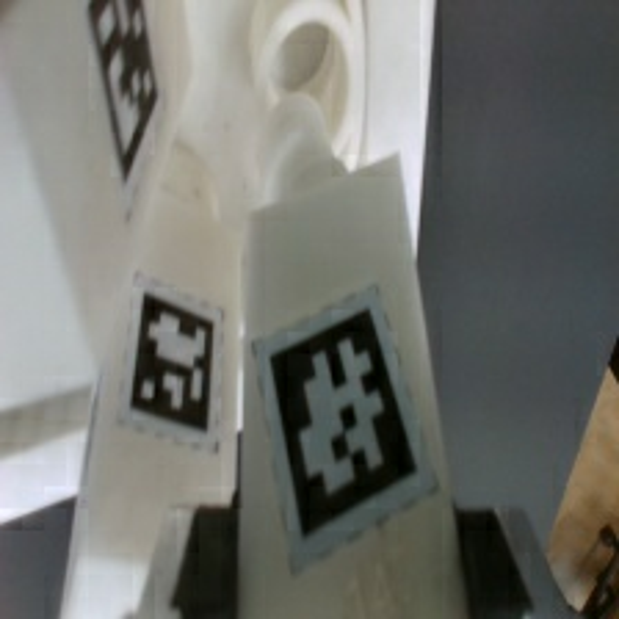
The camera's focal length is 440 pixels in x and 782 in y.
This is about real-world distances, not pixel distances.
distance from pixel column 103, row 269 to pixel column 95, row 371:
0.011 metres.
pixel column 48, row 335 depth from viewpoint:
0.074 metres.
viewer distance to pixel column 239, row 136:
0.162 metres.
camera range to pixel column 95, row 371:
0.079 metres.
